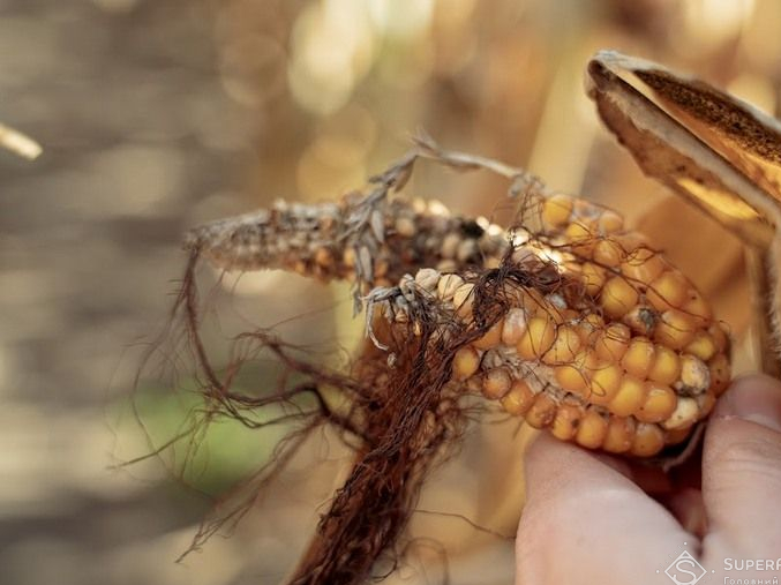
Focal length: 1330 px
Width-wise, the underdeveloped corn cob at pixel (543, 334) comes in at 43 millimetres.
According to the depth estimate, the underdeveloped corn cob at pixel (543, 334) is 256 millimetres from the camera.
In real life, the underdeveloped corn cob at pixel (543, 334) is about 110 millimetres long.
